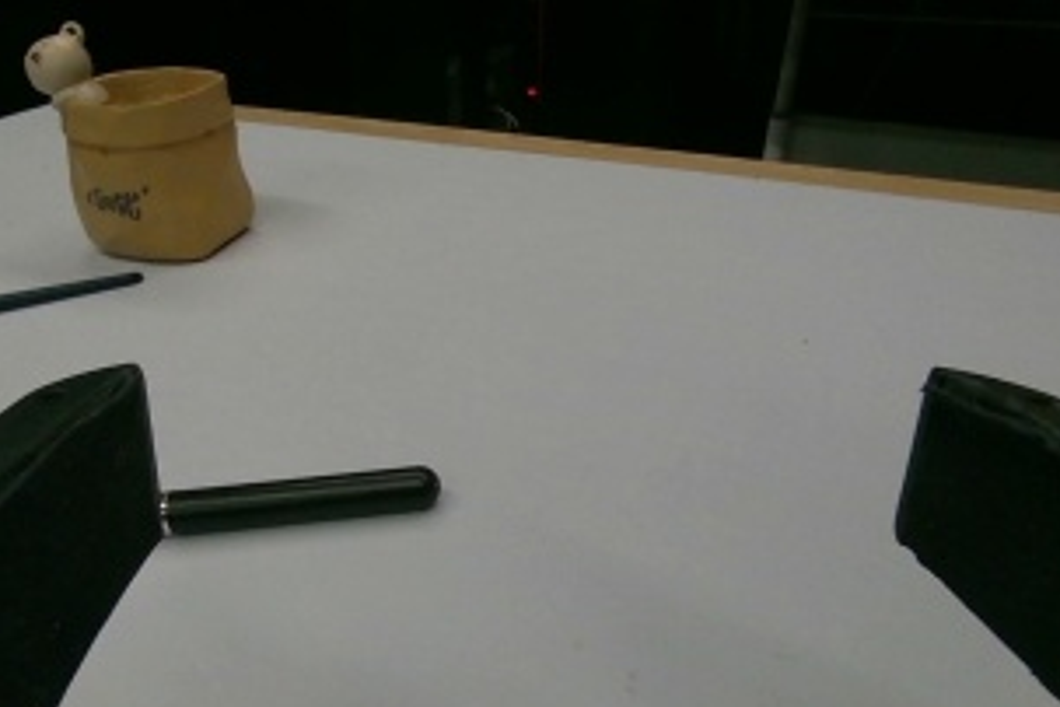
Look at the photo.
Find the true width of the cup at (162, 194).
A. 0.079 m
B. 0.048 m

A

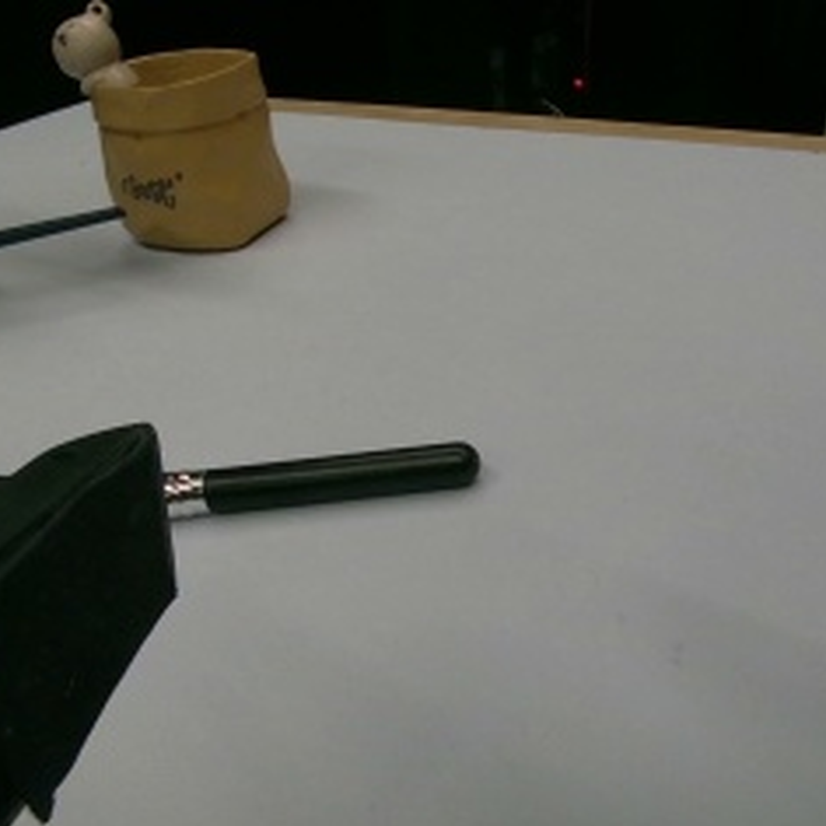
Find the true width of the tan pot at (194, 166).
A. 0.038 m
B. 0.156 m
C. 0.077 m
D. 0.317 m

C

